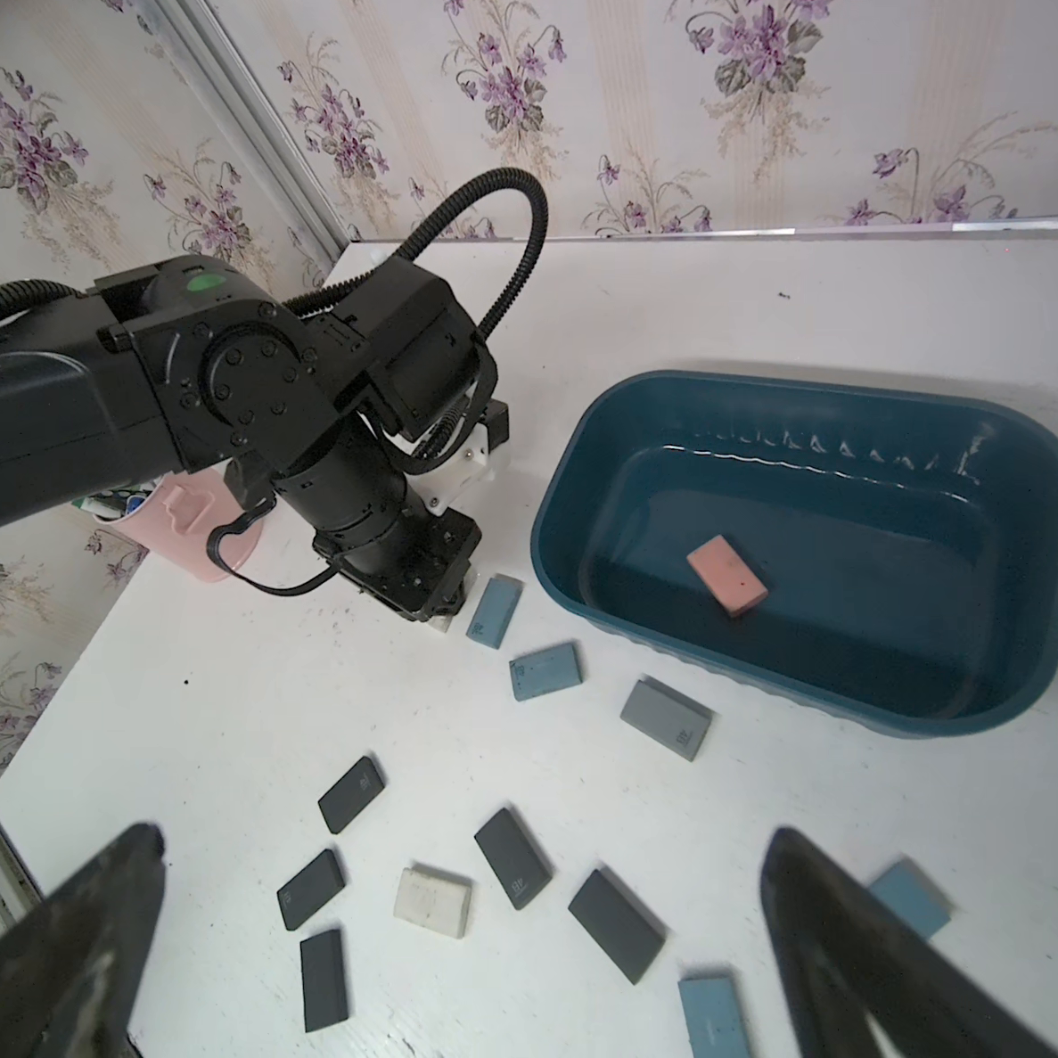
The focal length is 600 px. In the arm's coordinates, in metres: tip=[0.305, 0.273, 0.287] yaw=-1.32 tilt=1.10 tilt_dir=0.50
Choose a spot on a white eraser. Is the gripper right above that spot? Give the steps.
White eraser: at (429, 896)
Going straight down, the gripper lands at: (688, 919)
Error right in the image ~ -0.145 m
Error up in the image ~ 0.010 m
Image right, in the arm's axes = (cos(yaw), sin(yaw)) = (cos(-1.32), sin(-1.32)) = (0.248, -0.969)
Image up, in the arm's axes = (-sin(yaw), cos(yaw)) = (0.969, 0.248)
Move = error right * image right + error up * image up = -0.145 * (0.248, -0.969) + 0.010 * (0.969, 0.248) = (-0.026, 0.143) m
Goal = tip + move = (0.305, 0.273) + (-0.026, 0.143) = (0.279, 0.416) m
Length of the move = sqrt((-0.026)**2 + 0.143**2) = 0.145 m
Lined up (within 0.02 m)? 0.145 >= 0.02, so no
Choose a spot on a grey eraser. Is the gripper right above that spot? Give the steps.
Grey eraser: at (667, 714)
Going straight down, the gripper lands at: (688, 919)
Error right in the image ~ 0.009 m, after correcting for the viewing angle (in raw pixels, the point is left of the landing spot)
Error up in the image ~ 0.094 m
Image right, in the arm's axes = (cos(yaw), sin(yaw)) = (cos(-1.32), sin(-1.32)) = (0.248, -0.969)
Image up, in the arm's axes = (-sin(yaw), cos(yaw)) = (0.969, 0.248)
Move = error right * image right + error up * image up = 0.009 * (0.248, -0.969) + 0.094 * (0.969, 0.248) = (0.093, 0.015) m
Goal = tip + move = (0.305, 0.273) + (0.093, 0.015) = (0.398, 0.288) m
Length of the move = sqrt(0.093**2 + 0.015**2) = 0.094 m
Lined up (within 0.02 m)? 0.094 >= 0.02, so no
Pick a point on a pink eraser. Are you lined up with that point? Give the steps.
Pink eraser: at (720, 565)
Going straight down, the gripper lands at: (688, 919)
Error right in the image ~ 0.054 m
Error up in the image ~ 0.172 m
Image right, in the arm's axes = (cos(yaw), sin(yaw)) = (cos(-1.32), sin(-1.32)) = (0.248, -0.969)
Image up, in the arm's axes = (-sin(yaw), cos(yaw)) = (0.969, 0.248)
Move = error right * image right + error up * image up = 0.054 * (0.248, -0.969) + 0.172 * (0.969, 0.248) = (0.180, -0.010) m
Goal = tip + move = (0.305, 0.273) + (0.180, -0.010) = (0.485, 0.263) m
Length of the move = sqrt(0.180**2 + (-0.010)**2) = 0.180 m
Lined up (within 0.02 m)? 0.180 >= 0.02, so no
